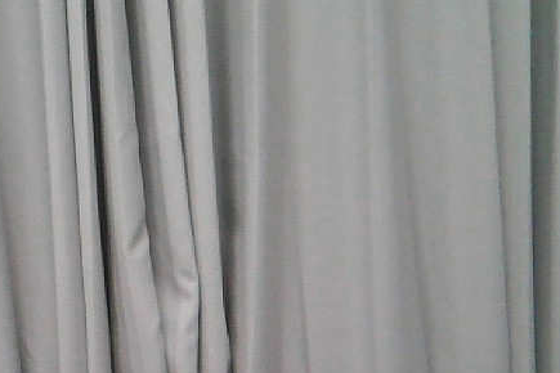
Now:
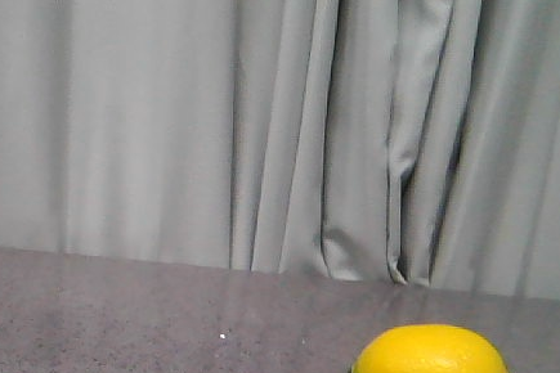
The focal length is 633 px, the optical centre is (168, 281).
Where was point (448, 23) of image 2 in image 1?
[199, 297]
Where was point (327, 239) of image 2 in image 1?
out of view
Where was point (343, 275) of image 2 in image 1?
out of view
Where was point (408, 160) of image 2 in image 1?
out of view
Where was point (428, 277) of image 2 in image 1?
out of view
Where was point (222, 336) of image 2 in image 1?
out of view
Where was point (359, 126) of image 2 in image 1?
out of view
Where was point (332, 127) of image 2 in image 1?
out of view
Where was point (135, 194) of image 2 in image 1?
out of view
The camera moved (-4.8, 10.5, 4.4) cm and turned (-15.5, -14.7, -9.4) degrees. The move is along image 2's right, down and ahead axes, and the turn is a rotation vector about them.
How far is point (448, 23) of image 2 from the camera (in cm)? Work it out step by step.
In image 1: (199, 297)
Lens distortion: small
Without the rotation = (199, 297) rotated by (15.5, 14.7, 9.4) degrees = (383, 138)
Shift in y = 138 − 23 = 115 px
Pixels from centre = 138 − 281 = -143 px
Depth = (focal length × move down − pixels from centre × move ahead) ÷ shift = (633 × 10.5 − (-143) × 4.4) ÷ 115 = (6646.5 − (-629.2)) ÷ 115 = 7275.7 ÷ 115 = 63.3 cm
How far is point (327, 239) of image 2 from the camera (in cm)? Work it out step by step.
In image 1: out of view, so can't triangulate
Depth by eye ≈ 74.5 cm
